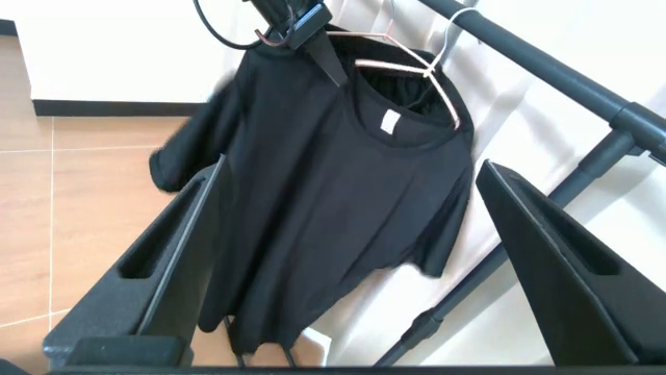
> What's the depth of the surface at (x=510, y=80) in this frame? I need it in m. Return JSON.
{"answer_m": 0.51}
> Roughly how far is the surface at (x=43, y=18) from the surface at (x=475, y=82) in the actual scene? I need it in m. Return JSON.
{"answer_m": 1.67}
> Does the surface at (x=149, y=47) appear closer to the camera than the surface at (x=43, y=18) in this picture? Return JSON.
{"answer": false}
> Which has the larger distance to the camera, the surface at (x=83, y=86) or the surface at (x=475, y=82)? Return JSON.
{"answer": "surface at (x=83, y=86)"}
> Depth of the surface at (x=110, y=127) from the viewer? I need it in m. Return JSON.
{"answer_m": 1.61}
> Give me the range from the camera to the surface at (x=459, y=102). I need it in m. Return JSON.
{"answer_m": 0.55}
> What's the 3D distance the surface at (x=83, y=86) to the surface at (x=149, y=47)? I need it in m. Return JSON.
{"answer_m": 0.36}
